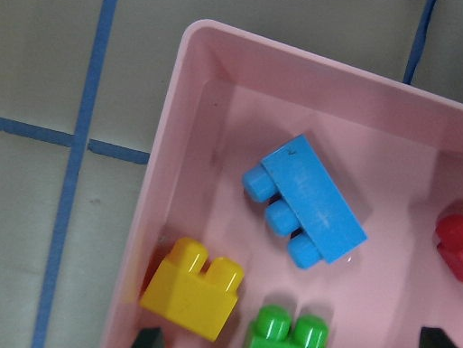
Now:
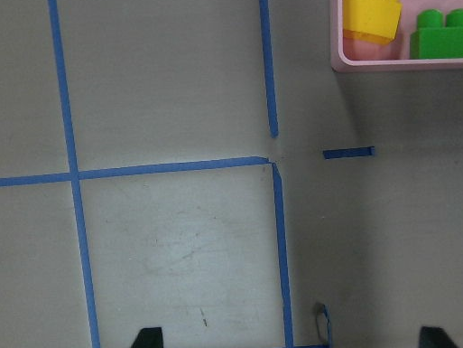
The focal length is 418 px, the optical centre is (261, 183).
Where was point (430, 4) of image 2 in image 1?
[286, 291]
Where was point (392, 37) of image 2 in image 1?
[213, 338]
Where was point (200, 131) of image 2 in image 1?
out of view
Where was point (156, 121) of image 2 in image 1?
out of view
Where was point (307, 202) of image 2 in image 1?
out of view
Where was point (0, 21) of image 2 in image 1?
out of view
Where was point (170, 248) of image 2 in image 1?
out of view
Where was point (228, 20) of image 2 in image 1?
[3, 228]
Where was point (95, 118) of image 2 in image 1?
out of view
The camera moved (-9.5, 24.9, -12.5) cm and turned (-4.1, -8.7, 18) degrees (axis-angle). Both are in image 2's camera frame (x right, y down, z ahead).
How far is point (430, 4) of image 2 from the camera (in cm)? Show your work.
Same point in image 1: (286, 291)
Lens distortion: small
Corrected for the turn = (286, 291) rotated by (4.1, 8.7, -18) degrees = (377, 239)
Disparity in y = 239 - 4 = 235 px
Pixels from centre = 239 - 183 = 56 px
Depth = (focal length * move down - pixels from centre * move ahead) / disparity = (418 * 24.9 - 56 * (-12.5)) / 235 = (10408.2 - (-700)) / 235 = 11108.2 / 235 = 47.3 cm
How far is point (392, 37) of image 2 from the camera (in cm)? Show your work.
Same point in image 1: (213, 338)
Lens distortion: small
Corrected for the turn = (213, 338) rotated by (4.1, 8.7, -18) degrees = (321, 303)
Disparity in y = 303 - 37 = 266 px
Pixels from centre = 303 - 183 = 120 px
Depth = (focal length * move down - pixels from centre * move ahead) / disparity = (418 * 24.9 - 120 * (-12.5)) / 266 = (10408.2 - (-1500)) / 266 = 11908.2 / 266 = 44.8 cm
